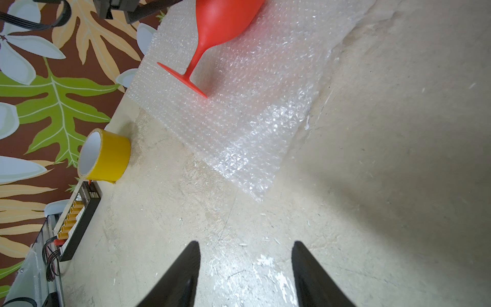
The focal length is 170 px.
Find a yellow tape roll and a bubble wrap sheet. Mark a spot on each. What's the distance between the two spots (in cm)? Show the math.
Yellow tape roll: pixel (106, 148), depth ≈ 30.6 cm
Bubble wrap sheet: pixel (258, 75), depth ≈ 23.1 cm
Offset in the image plane ≈ 27.9 cm
Depth offset = 30.6 − 23.1 = 7.5 cm
Distance = √(offset in the image plane² + depth offset²) = √(27.9² + 7.5²) = 28.9 cm
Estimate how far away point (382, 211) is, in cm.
13.9
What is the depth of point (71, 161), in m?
0.452
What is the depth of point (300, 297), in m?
0.082
